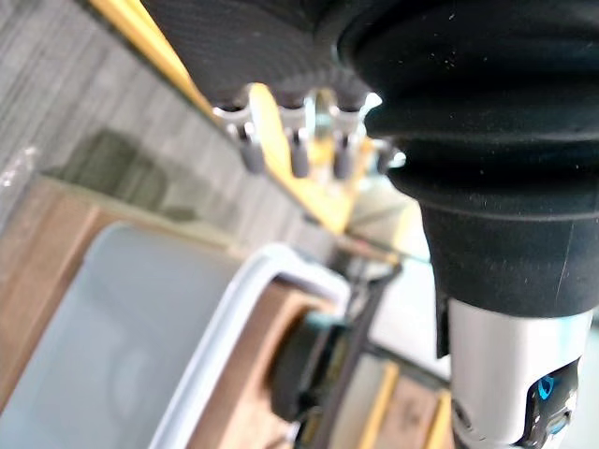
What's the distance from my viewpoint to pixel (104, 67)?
approx. 20 inches
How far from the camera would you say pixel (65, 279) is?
approx. 16 inches
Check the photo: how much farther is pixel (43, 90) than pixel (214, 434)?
approx. 6 inches
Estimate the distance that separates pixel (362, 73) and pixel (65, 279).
approx. 20 inches
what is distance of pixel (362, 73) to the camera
approx. 3 inches
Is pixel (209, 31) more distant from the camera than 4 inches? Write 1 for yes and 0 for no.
0
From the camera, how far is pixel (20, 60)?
approx. 16 inches
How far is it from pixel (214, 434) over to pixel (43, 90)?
approx. 22 inches
